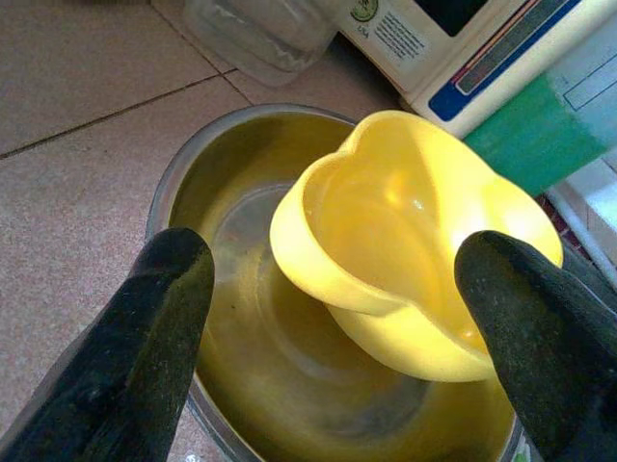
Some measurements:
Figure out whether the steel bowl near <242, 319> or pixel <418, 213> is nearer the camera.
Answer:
the steel bowl near <242, 319>
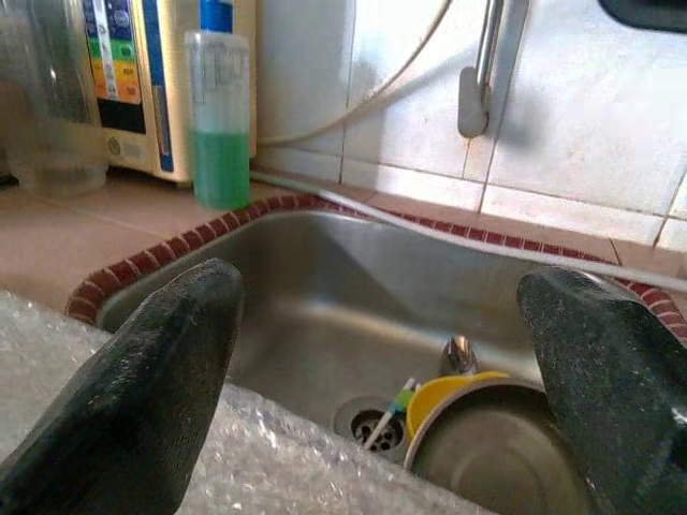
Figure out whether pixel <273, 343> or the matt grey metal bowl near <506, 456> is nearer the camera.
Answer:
the matt grey metal bowl near <506, 456>
